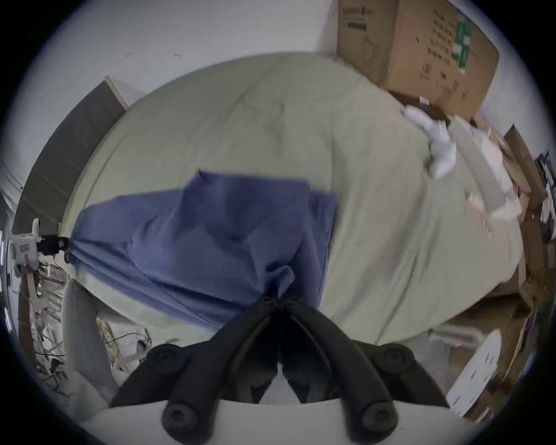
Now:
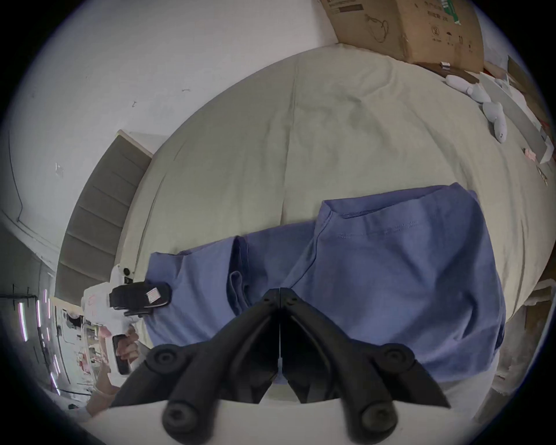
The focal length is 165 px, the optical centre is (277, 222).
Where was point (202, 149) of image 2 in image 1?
[160, 118]
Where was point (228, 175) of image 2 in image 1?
[164, 148]
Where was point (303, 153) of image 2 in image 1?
[214, 143]
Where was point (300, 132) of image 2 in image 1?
[225, 125]
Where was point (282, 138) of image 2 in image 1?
[211, 126]
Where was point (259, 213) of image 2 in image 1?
[167, 183]
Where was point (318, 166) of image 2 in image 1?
[217, 156]
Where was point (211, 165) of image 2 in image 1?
[159, 135]
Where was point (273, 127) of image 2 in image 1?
[212, 115]
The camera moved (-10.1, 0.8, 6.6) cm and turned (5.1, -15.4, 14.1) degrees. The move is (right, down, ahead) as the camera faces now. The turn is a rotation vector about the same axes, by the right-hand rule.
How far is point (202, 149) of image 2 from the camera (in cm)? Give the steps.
Match in image 1: (160, 118)
Lens distortion: too large to triangulate
Estimated depth ≈ 40.5 cm
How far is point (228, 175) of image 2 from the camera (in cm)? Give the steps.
Match in image 1: (164, 148)
Lens distortion: too large to triangulate
Estimated depth ≈ 28.1 cm
